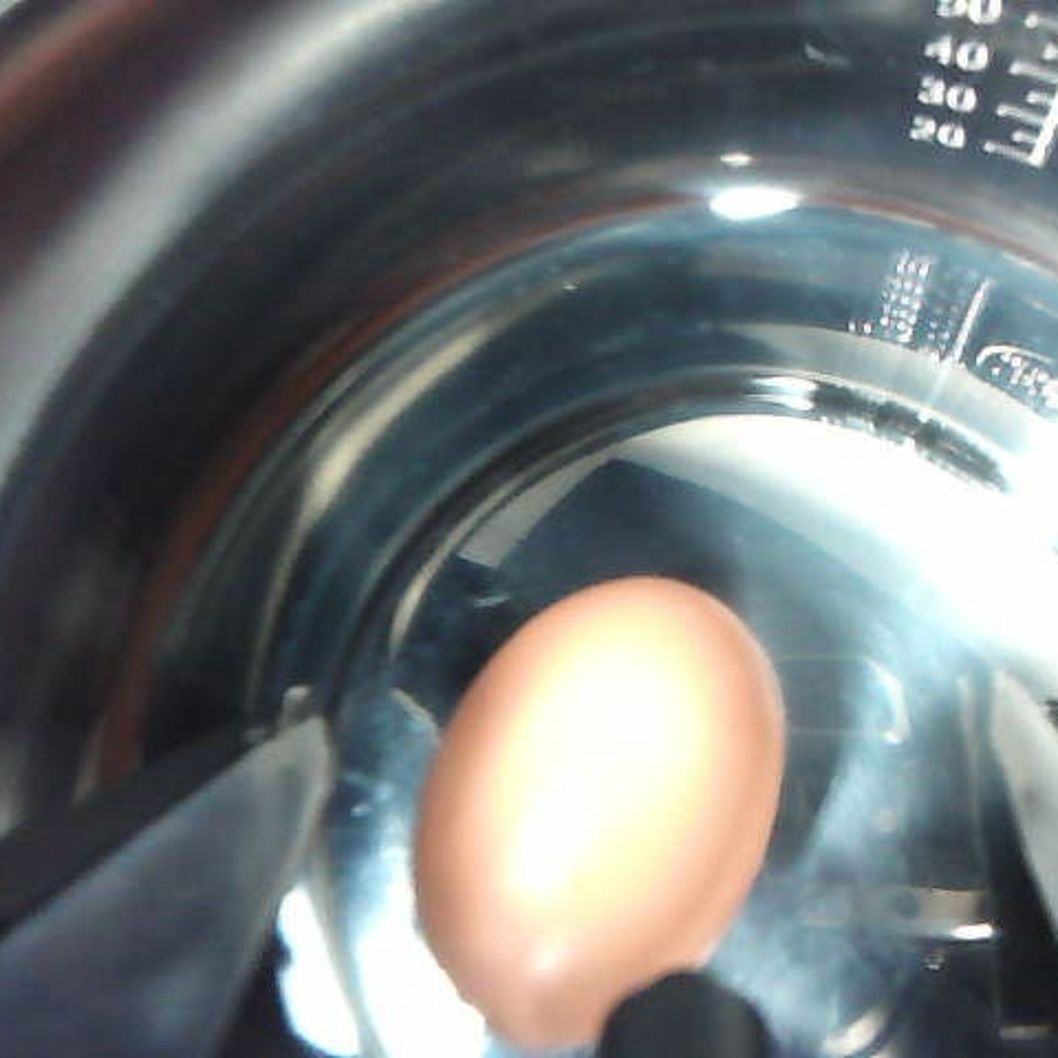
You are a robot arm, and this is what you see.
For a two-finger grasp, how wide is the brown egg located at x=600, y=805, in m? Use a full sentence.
The brown egg located at x=600, y=805 has a width of 0.041 m.
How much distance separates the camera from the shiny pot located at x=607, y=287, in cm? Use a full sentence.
The shiny pot located at x=607, y=287 lies at roughly 14.2 cm from the camera.
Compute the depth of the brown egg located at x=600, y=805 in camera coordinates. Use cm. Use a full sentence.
In this image, the depth of the brown egg located at x=600, y=805 is roughly 10.7 cm.
